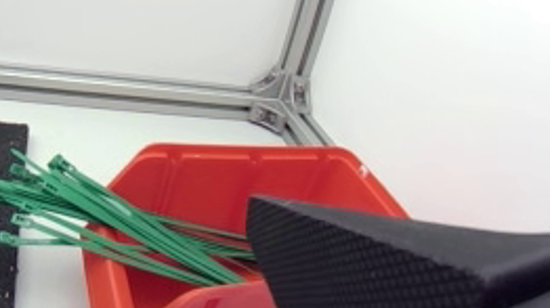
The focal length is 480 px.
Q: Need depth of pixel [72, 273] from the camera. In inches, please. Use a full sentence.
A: In this image, the depth of pixel [72, 273] is roughly 14.5 in.
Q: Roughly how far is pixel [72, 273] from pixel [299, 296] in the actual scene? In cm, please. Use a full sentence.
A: The distance from pixel [72, 273] to pixel [299, 296] is 33.2 cm.
